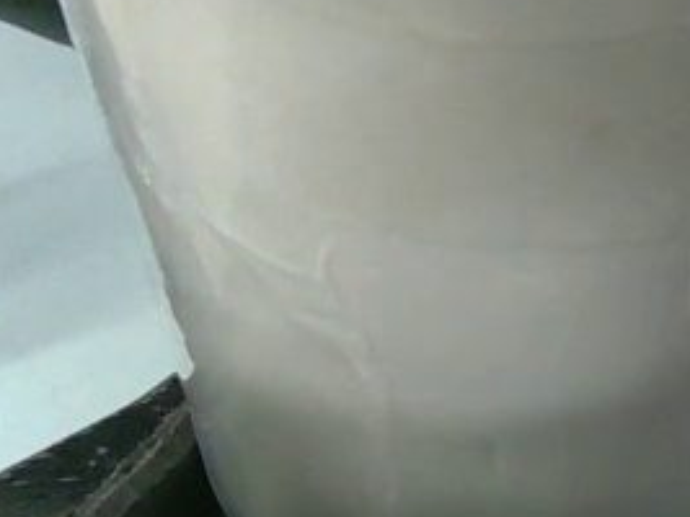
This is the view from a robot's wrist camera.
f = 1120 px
Which is at less depth: point column 388, row 381 or point column 130, row 427?
Answer:
point column 388, row 381
Pick the nearer of point column 213, row 270 and point column 115, row 166.
Answer:
point column 213, row 270
Order point column 58, row 202 and point column 683, row 451 by distance to the camera: which is closest?
Answer:
point column 683, row 451
How far from the camera would you say point column 202, row 399 is? Roughly is fine.
Answer:
0.09 metres
